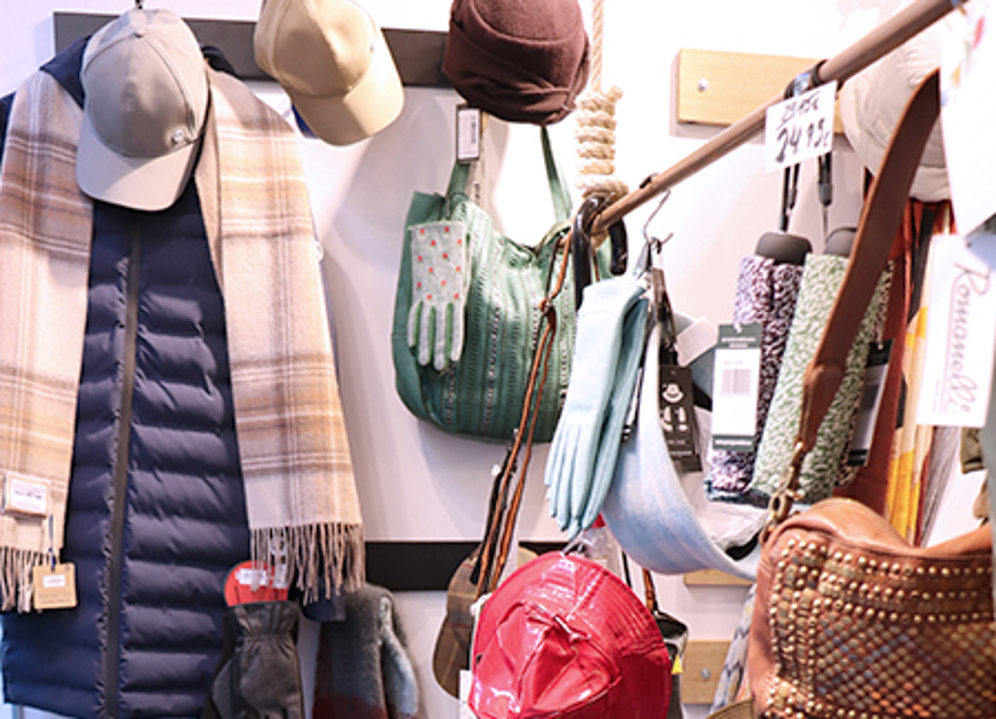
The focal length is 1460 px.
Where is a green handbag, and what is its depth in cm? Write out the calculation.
Location: (481, 313)
Endpoints: (474, 436), (541, 129)
Apparent size = sqrt((541 - 474)^2 + (436 - 129)^2) = 314 px
Physical size: about 45.8 cm
Depth = focal length * physical size / apparent size = 1460 * 45.8 / 314 = 213.0 cm
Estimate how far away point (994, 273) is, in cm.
111.9
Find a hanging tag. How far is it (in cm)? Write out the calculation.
Location: (735, 388)
Endpoints: (731, 450), (740, 326)
Apparent size = sqrt((740 - 731)^2 + (450 - 326)^2) = 124 px
Physical size: about 12.4 cm
Depth = focal length * physical size / apparent size = 1460 * 12.4 / 124 = 146.0 cm
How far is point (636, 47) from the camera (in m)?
2.300
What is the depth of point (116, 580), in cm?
199.4
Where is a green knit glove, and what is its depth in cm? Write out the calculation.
Location: (439, 290)
Endpoints: (437, 368), (441, 222)
Apparent size = sqrt((441 - 437)^2 + (368 - 222)^2) = 146 px
Physical size: about 21.1 cm
Depth = focal length * physical size / apparent size = 1460 * 21.1 / 146 = 211.0 cm
